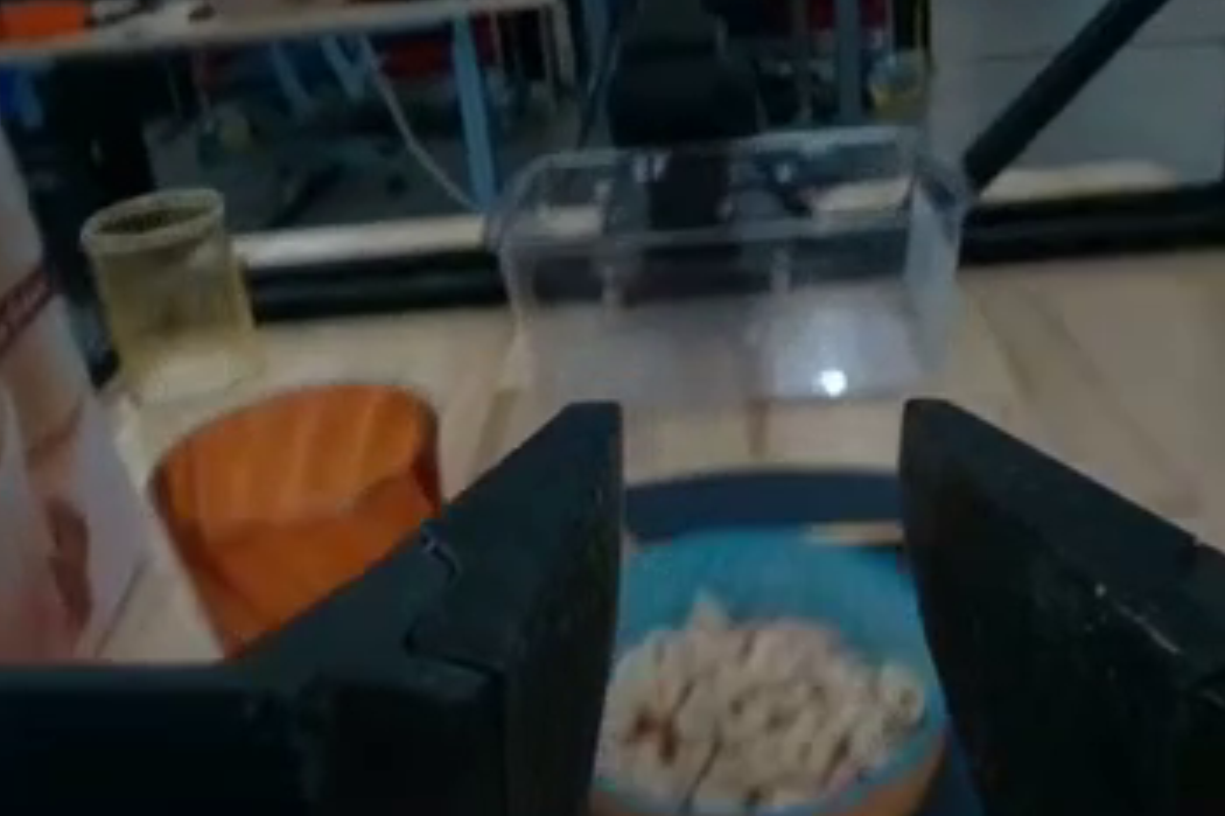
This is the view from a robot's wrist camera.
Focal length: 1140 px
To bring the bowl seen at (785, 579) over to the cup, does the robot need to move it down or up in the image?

up

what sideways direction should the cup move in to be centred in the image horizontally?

right

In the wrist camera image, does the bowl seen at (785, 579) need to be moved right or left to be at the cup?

left

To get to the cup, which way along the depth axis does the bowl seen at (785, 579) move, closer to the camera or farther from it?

farther

